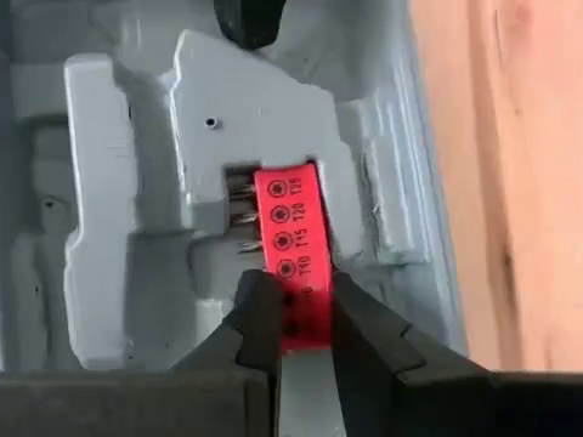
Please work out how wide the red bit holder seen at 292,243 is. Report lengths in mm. 17
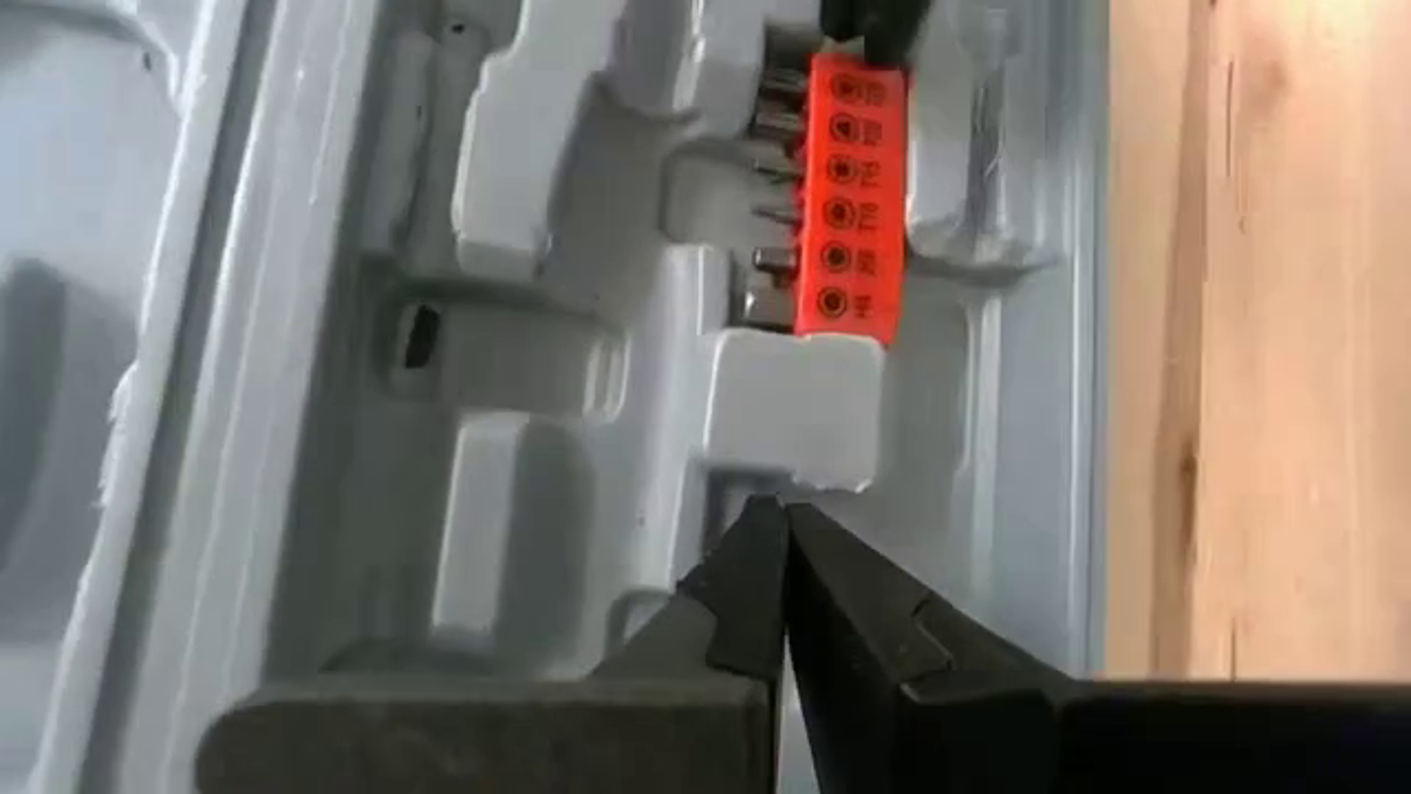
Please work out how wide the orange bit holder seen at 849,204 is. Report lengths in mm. 17
